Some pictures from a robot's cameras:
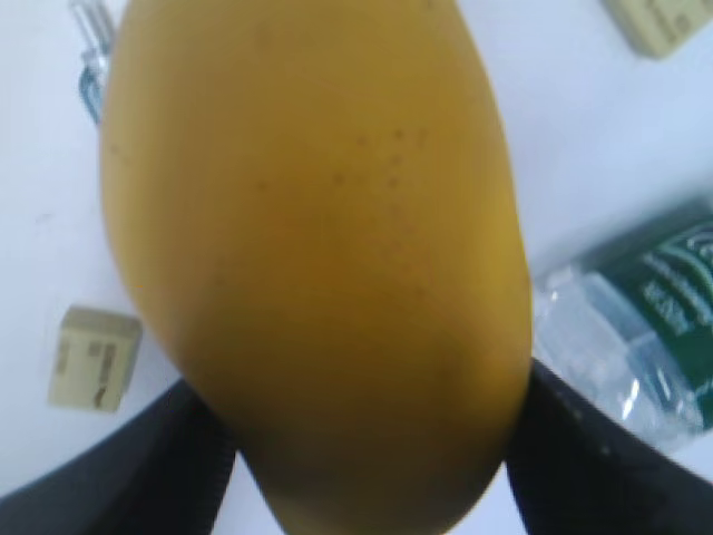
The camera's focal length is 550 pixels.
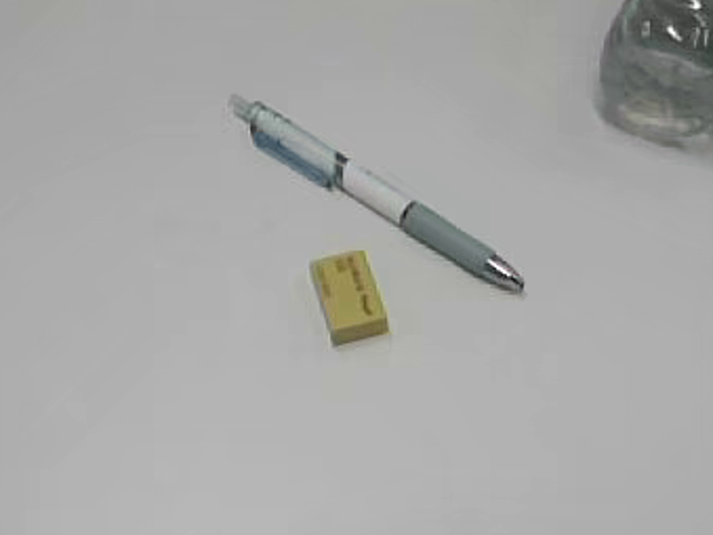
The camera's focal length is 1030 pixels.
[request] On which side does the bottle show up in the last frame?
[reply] right
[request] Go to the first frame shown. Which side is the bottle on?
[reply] right
